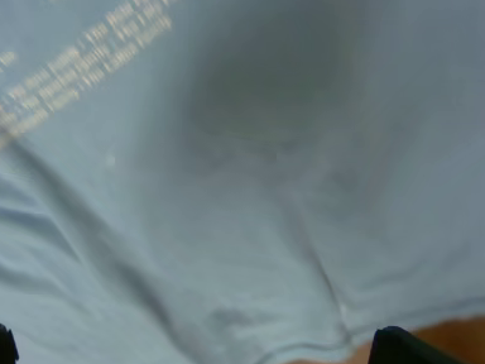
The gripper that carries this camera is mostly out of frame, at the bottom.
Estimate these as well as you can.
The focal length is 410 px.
<question>How far is the fingertip position from the T-shirt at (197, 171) (centimeters)?</question>
<answer>about 16.3cm</answer>
